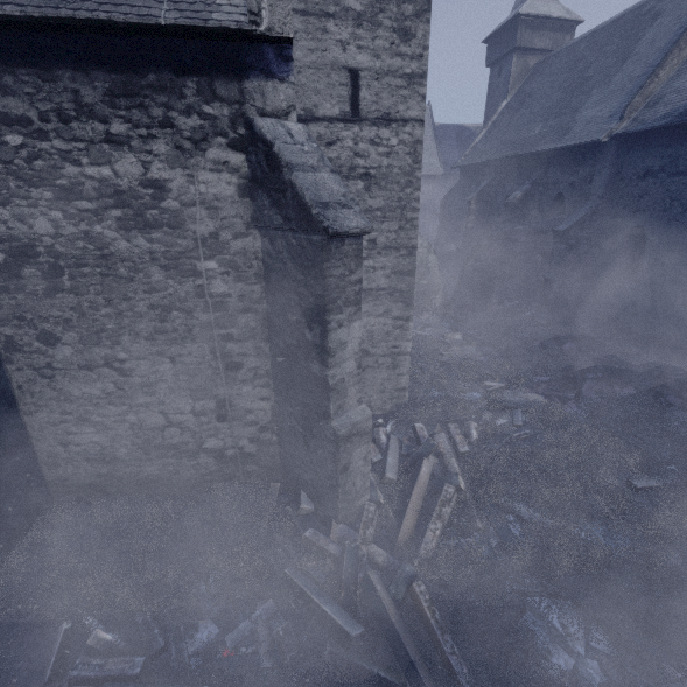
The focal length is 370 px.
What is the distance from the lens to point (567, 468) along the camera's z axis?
7123 millimetres

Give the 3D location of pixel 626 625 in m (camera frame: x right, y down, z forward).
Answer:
(3.43, 3.41, 4.43)

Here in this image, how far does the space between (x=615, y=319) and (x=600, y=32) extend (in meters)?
15.2

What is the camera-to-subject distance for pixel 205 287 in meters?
5.47

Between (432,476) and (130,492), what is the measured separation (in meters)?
5.33

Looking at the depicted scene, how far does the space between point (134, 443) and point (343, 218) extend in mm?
4998

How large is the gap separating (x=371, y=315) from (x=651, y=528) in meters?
6.22

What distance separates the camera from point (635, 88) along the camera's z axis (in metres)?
13.4

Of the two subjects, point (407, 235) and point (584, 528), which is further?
point (407, 235)

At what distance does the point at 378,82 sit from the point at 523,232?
11043 mm

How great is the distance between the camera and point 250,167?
16.1 feet

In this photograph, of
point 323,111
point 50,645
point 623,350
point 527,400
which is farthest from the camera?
point 623,350

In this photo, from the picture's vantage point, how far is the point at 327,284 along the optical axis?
4.36m

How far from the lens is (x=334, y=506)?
5.61 meters

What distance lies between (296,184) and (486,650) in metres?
5.66

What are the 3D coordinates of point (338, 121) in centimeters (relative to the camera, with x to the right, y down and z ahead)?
(-8, -418, 702)

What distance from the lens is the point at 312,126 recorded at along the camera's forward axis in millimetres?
6991

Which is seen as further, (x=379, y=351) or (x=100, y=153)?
(x=379, y=351)

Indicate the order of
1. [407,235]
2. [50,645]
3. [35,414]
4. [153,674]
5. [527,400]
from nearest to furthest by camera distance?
1. [153,674]
2. [50,645]
3. [35,414]
4. [407,235]
5. [527,400]

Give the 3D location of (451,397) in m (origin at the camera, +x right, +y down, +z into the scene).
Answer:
(2.83, 1.39, 9.63)

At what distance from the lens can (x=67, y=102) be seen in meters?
4.51

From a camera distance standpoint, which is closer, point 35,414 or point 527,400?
point 35,414

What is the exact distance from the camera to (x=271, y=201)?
4725 mm
